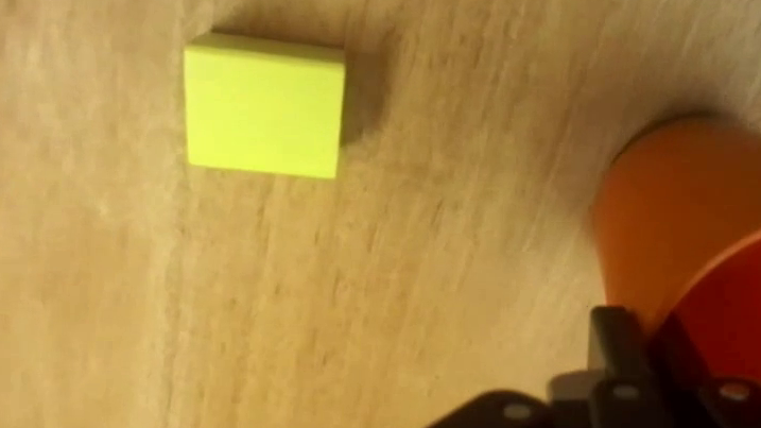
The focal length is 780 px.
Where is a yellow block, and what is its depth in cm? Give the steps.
Position in the image: (261, 85)
Endpoints: (185, 98), (341, 112)
Span in the image = √((341 - 185)² + (112 - 98)²) = 157 px
True span ≈ 3.4 cm
Depth = focal length · true span / span in the image = 780 · 3.4 / 157 = 16.9 cm
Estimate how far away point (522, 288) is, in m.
0.247
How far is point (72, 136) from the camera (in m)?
0.201
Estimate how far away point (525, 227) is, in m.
0.234
